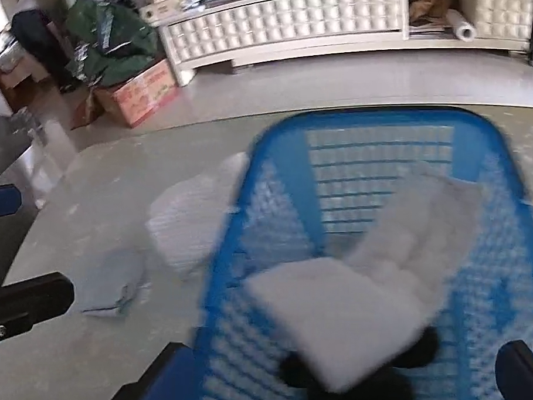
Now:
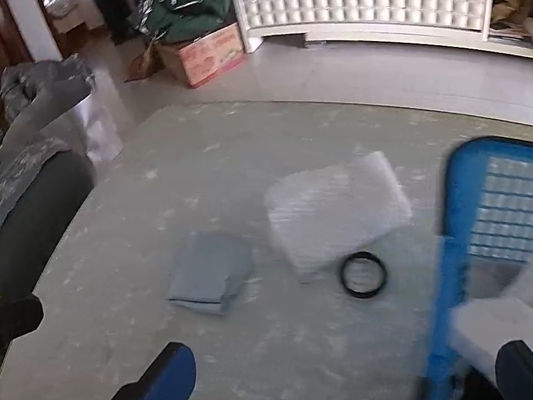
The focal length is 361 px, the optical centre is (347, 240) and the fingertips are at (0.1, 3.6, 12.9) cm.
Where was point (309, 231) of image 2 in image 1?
[182, 234]
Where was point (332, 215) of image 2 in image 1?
[201, 217]
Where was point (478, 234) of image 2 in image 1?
[328, 211]
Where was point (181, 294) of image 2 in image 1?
[89, 306]
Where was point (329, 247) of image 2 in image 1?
[199, 245]
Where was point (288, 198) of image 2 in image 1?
[164, 208]
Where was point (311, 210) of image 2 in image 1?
[182, 215]
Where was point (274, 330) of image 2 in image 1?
[161, 325]
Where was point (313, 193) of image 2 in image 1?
[182, 200]
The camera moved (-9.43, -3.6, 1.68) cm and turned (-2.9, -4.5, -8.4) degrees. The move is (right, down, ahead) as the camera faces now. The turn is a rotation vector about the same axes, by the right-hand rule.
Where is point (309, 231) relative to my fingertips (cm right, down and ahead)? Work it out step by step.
Match in image 1: (182, 234)
Lens distortion: too large to triangulate
Depth ~ 31.6 cm
Right of the camera = (x - centre x) * depth / focal length = (309 - 347) * 31.6 / 361 = -3.3 cm
Down from the camera = (y - centre y) * depth / focal length = (231 - 240) * 31.6 / 361 = -0.8 cm
Offset = (right, down, depth) - fingertips = (-3.3, -0.8, 31.6) - (0.1, 3.6, 12.9) = (-3.4, -4.4, 18.7) cm
Between the fingers? no
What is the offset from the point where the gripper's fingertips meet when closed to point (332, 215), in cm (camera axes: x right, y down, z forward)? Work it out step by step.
Match in image 1: (201, 217)
Lens distortion: too large to triangulate
Depth ~ 31.9 cm
Right of the camera = (x - centre x) * depth / focal length = (332 - 347) * 31.9 / 361 = -1.3 cm
Down from the camera = (y - centre y) * depth / focal length = (215 - 240) * 31.9 / 361 = -2.2 cm
Offset = (right, down, depth) - fingertips = (-1.3, -2.2, 31.9) - (0.1, 3.6, 12.9) = (-1.4, -5.8, 19.0) cm
Between the fingers? no
